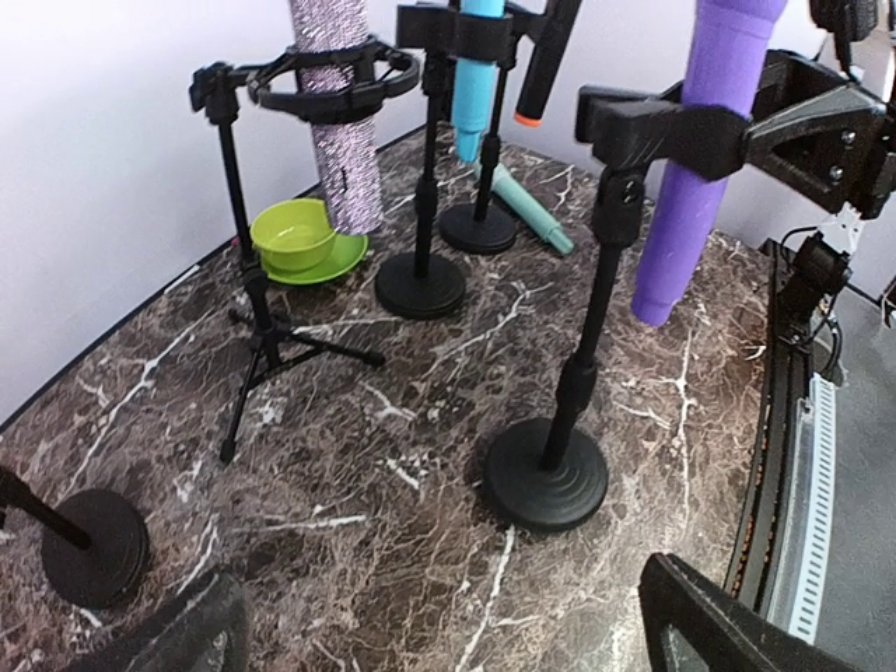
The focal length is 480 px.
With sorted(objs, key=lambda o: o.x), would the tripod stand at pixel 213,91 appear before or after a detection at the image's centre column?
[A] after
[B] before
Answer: B
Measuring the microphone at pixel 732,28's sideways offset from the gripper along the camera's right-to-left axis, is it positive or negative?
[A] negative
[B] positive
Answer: A
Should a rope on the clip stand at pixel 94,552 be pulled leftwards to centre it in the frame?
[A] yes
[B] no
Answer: B
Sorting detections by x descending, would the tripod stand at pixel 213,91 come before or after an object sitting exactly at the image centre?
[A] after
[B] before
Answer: A
